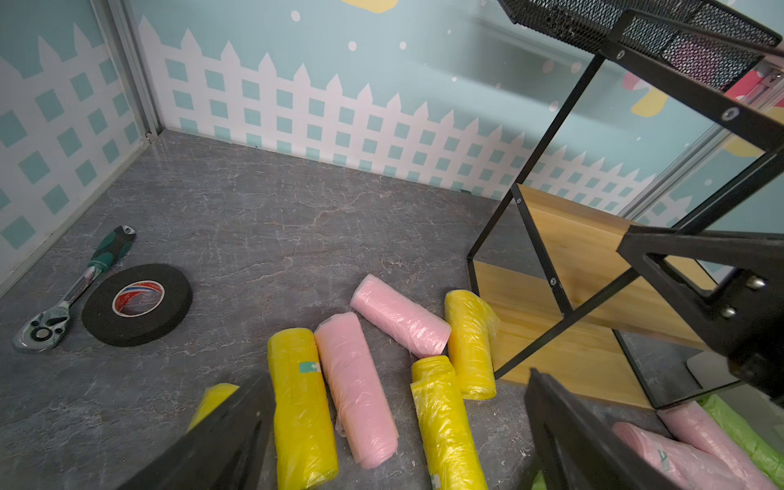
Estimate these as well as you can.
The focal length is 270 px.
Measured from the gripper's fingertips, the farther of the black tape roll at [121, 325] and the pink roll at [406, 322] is the black tape roll.
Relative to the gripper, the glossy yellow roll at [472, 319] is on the right.
